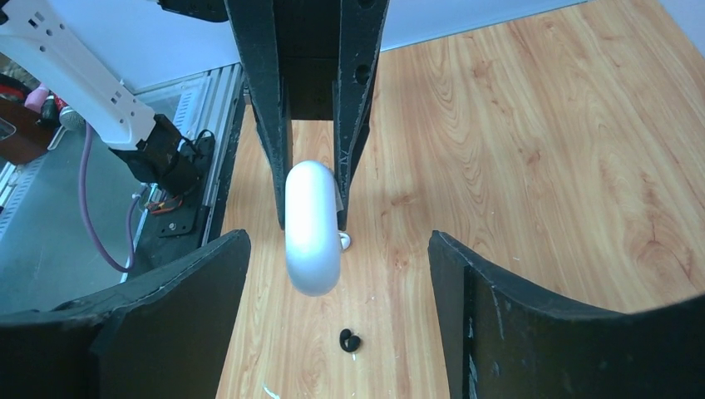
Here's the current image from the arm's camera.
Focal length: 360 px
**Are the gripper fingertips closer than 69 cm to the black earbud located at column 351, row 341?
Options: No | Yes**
Yes

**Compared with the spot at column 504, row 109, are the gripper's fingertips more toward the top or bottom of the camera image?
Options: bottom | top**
bottom

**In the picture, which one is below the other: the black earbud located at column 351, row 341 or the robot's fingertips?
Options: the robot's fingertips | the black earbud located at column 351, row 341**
the black earbud located at column 351, row 341

